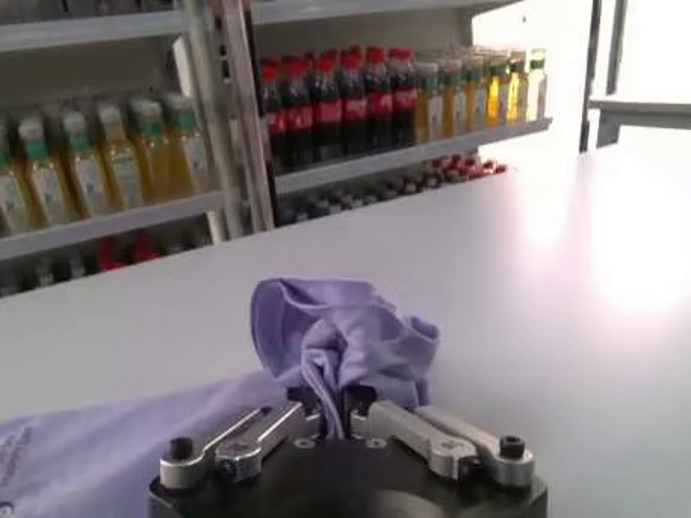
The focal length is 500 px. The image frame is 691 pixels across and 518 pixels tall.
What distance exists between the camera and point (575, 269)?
1.461 feet

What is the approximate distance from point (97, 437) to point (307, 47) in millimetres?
1358

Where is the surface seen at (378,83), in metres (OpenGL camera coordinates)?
(0.075, 0.413, -1.200)

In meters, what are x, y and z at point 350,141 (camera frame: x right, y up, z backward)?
(0.008, 0.281, -1.209)

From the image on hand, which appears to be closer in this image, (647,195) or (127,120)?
(647,195)

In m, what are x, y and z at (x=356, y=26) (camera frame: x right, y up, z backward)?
(0.027, 0.678, -1.480)

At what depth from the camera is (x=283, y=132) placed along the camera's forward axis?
3.638 ft

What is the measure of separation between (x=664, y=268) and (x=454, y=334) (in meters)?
0.209

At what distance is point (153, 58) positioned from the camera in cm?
123.9

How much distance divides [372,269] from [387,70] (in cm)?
87.0

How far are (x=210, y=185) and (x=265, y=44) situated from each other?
1.715 feet

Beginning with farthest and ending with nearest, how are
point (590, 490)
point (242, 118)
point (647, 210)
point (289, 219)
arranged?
point (289, 219), point (242, 118), point (647, 210), point (590, 490)

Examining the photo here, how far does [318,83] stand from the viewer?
113.8 centimetres

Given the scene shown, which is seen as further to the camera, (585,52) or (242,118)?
(585,52)

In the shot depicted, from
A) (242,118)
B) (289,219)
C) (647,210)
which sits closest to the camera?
(647,210)

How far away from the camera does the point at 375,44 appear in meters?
1.536

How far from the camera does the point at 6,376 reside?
0.339 meters

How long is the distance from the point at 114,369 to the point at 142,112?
0.772 m

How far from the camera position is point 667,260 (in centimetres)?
45.0

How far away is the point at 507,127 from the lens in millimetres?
1392

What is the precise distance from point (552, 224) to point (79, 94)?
44.10 inches

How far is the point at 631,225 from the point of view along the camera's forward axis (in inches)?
20.74

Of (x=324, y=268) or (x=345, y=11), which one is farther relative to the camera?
(x=345, y=11)
